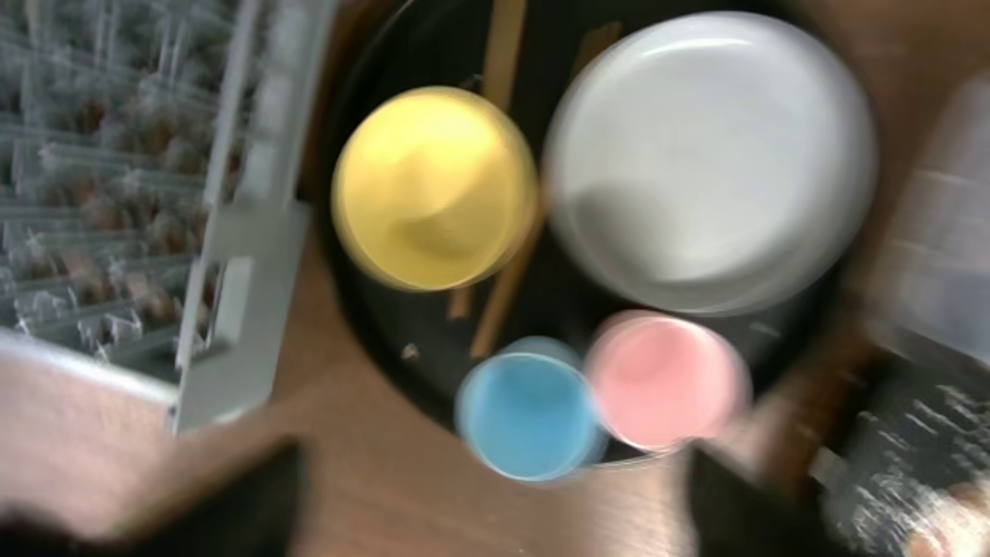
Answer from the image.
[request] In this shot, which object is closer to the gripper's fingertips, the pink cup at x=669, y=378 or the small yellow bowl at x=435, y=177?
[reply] the pink cup
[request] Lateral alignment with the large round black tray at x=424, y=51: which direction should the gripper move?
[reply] left
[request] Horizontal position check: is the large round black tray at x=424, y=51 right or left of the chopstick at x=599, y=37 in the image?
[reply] left
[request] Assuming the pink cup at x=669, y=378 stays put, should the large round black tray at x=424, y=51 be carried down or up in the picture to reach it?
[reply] down
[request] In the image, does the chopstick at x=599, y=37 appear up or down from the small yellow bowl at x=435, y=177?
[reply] up
